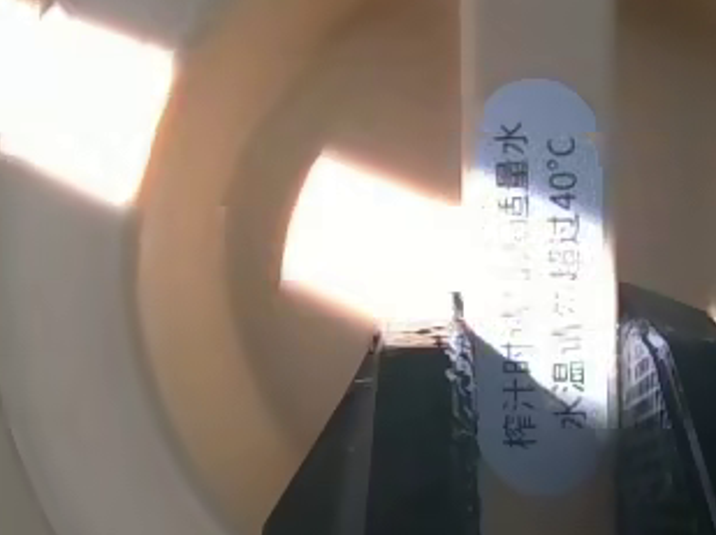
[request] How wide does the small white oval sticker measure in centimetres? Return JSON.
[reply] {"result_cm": 1.4}
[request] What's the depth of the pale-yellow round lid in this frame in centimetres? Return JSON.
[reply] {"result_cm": 10.6}
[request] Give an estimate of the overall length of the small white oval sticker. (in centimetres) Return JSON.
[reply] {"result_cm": 4.2}
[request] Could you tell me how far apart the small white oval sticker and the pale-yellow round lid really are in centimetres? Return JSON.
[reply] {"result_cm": 4.4}
